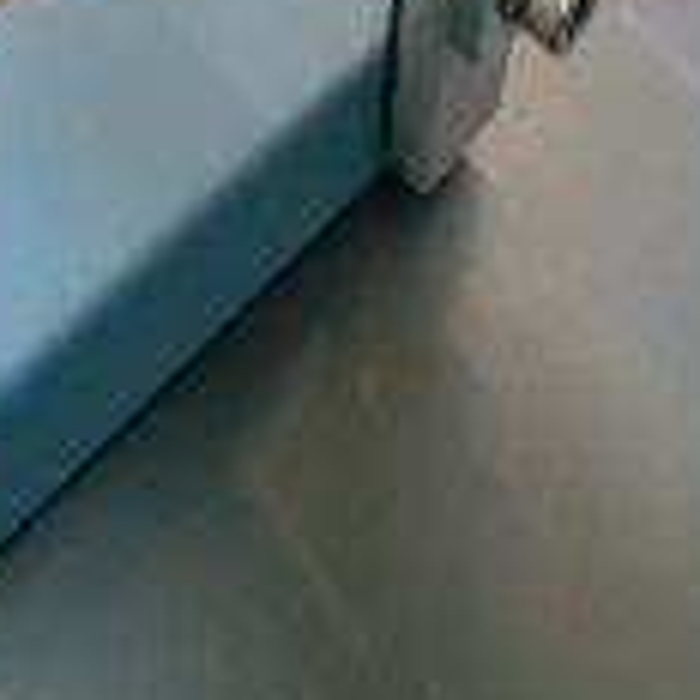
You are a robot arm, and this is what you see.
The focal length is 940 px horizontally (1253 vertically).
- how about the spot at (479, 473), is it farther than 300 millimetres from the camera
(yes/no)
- no
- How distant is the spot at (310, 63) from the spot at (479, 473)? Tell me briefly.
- Roughly 48 millimetres in a straight line.
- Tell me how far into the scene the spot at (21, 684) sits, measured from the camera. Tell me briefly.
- Estimated at 106 millimetres.
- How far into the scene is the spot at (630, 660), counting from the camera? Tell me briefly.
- 117 millimetres, roughly.
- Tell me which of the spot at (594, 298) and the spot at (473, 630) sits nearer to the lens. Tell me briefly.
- The spot at (473, 630) is nearer the lens.
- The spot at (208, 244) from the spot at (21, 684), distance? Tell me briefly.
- It comes to 46 millimetres.
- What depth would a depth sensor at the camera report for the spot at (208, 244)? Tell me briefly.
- It's 124 millimetres away.
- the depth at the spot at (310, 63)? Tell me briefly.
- It's about 132 millimetres away.
